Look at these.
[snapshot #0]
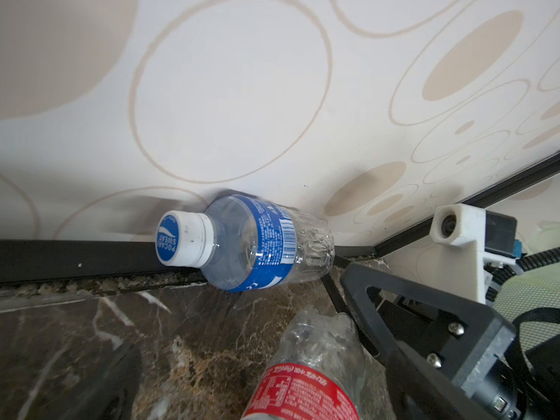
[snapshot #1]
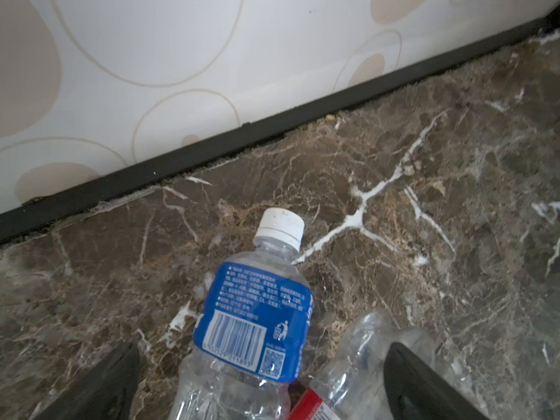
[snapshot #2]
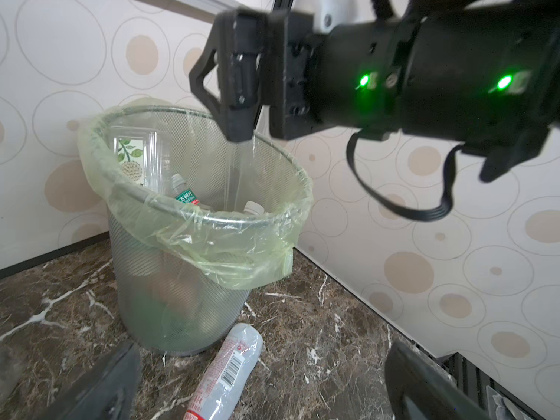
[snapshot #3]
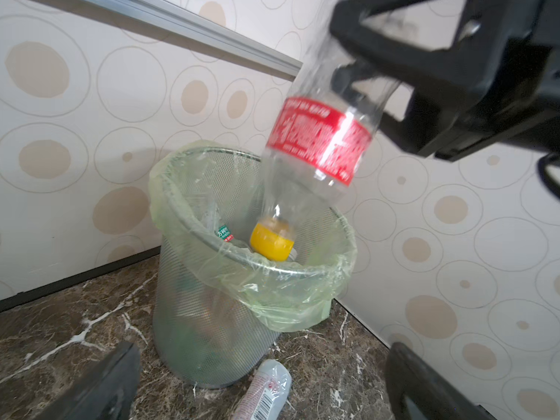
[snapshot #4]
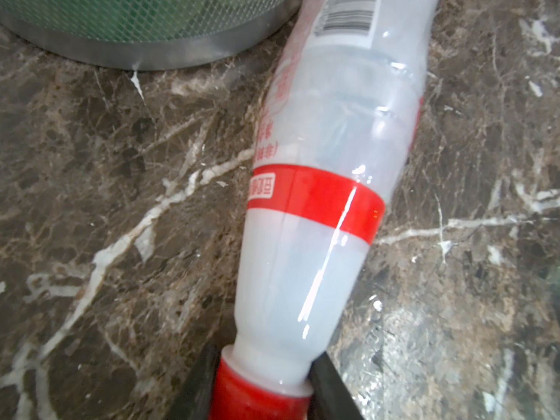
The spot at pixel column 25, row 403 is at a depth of 0.082 m.
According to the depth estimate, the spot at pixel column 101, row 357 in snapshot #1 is 0.151 m from the camera.
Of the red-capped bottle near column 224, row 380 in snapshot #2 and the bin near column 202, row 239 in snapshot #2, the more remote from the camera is the red-capped bottle.
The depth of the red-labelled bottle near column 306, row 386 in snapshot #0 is 0.132 m.
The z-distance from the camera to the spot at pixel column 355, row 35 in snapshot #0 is 0.120 m.
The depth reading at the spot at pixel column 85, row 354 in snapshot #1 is 0.149 m.
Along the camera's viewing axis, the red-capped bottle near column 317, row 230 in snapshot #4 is 0.072 m out.
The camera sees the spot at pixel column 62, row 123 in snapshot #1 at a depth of 0.157 m.
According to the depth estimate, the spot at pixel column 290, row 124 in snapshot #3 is 0.146 m from the camera.
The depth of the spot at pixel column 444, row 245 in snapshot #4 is 0.129 m.
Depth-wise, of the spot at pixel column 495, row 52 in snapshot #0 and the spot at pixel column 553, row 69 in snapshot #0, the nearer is the spot at pixel column 495, row 52 in snapshot #0.
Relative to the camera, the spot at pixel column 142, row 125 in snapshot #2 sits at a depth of 0.334 m.
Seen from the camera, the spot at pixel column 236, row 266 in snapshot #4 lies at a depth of 0.108 m.
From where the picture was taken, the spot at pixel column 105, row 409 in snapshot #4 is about 0.086 m away.
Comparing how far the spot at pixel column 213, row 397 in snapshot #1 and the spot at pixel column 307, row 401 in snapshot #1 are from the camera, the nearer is the spot at pixel column 213, row 397 in snapshot #1.
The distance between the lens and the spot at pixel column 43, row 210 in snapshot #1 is 0.185 m.
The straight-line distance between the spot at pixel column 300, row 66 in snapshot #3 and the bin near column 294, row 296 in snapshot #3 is 0.519 m.
